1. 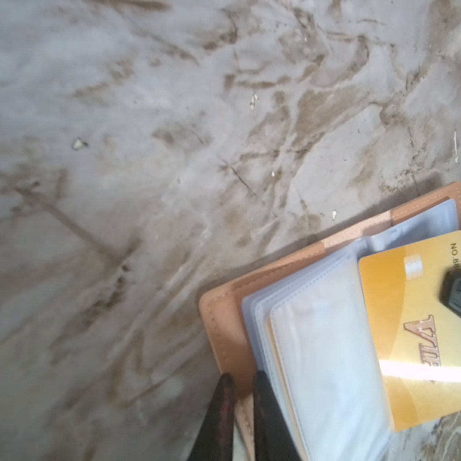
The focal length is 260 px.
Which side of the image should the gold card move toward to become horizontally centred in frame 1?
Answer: left
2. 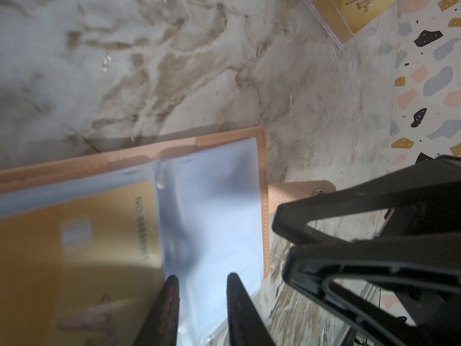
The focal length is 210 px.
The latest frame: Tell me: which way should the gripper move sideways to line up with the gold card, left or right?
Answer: left
